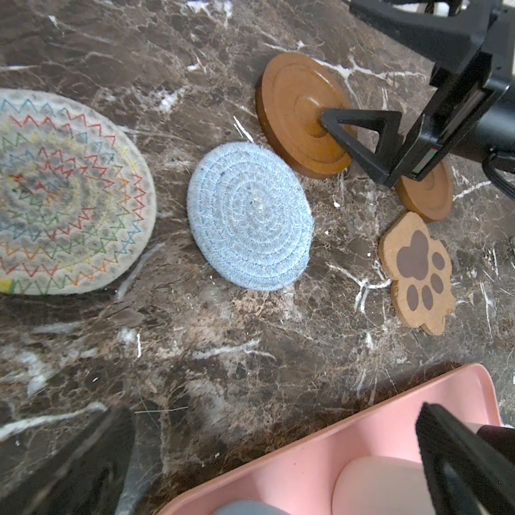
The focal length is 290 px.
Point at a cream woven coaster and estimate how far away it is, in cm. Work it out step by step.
Position in the image: (23, 191)
Edge pixels: (19, 294), (28, 90)
Size in pixels = sqrt((28 - 19)^2 + (294 - 90)^2) = 204 px
Actual size ≈ 10.1 cm
Distance from the camera = focal length * actual size / size in pixels = 290 * 10.1 / 204 = 14.4 cm
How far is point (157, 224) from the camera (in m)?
0.185
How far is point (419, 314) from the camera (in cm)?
29.7
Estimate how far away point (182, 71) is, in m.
0.214
